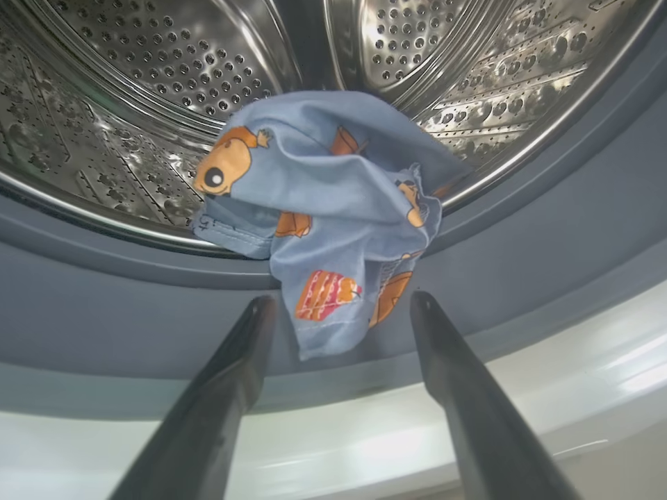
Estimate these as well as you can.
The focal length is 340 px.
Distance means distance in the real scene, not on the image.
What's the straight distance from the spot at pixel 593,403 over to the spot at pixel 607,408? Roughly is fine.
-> 8 mm
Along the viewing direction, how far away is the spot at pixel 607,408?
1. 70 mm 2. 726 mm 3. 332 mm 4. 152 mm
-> 4. 152 mm
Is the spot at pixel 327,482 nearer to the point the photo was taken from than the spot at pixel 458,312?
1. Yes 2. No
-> 2. No
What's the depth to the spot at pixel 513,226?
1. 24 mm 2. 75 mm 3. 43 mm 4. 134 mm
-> 4. 134 mm
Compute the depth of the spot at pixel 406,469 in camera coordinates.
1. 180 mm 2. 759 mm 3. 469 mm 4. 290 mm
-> 1. 180 mm
